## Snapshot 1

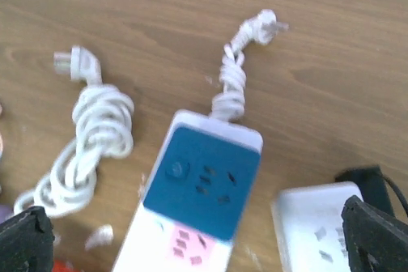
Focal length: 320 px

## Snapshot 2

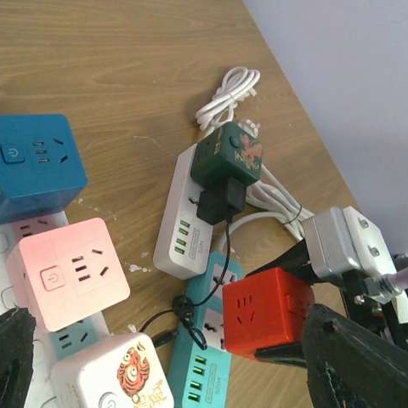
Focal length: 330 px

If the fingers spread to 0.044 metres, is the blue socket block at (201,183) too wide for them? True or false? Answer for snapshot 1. True.
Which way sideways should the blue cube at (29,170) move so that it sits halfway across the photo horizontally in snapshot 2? Right.
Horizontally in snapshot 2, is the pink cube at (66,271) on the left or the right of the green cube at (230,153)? Left.
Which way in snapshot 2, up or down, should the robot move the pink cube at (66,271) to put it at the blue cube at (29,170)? Up.
